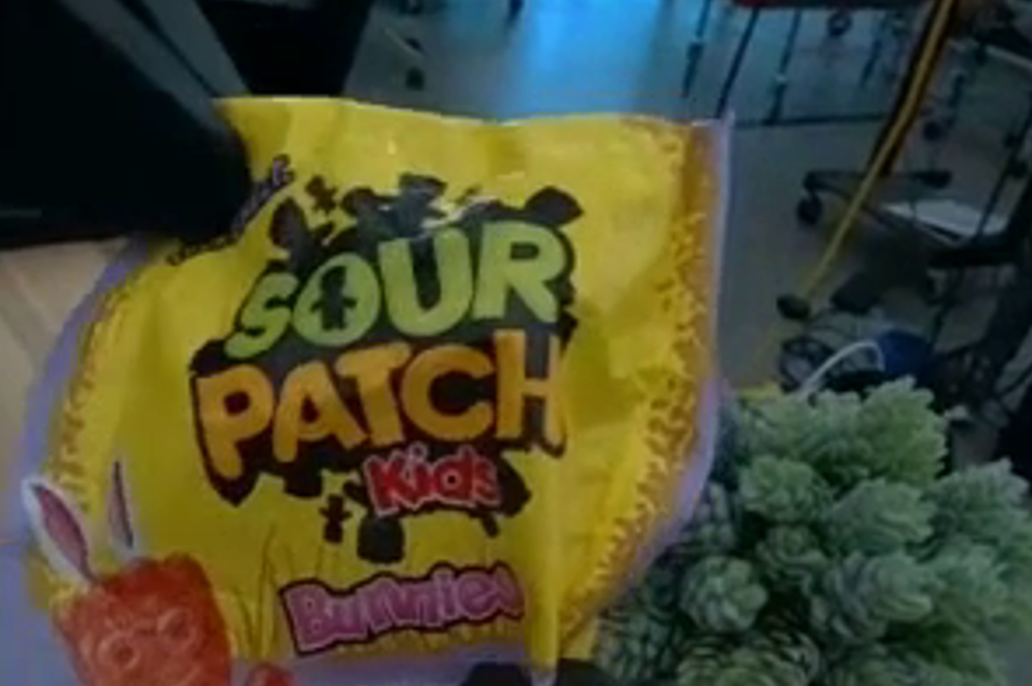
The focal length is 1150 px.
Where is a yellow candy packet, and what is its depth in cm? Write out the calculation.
Position in the image: (365, 449)
Edge pixels: (17, 464), (691, 502)
Span in pixels = sqrt((691 - 17)**2 + (502 - 464)**2) = 675 px
Actual span ~ 6.6 cm
Distance from the camera = focal length * actual span / span in pixels = 1150 * 6.6 / 675 = 11.2 cm
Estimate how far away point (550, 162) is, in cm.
10.9
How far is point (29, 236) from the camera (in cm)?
62.4
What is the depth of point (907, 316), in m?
2.989
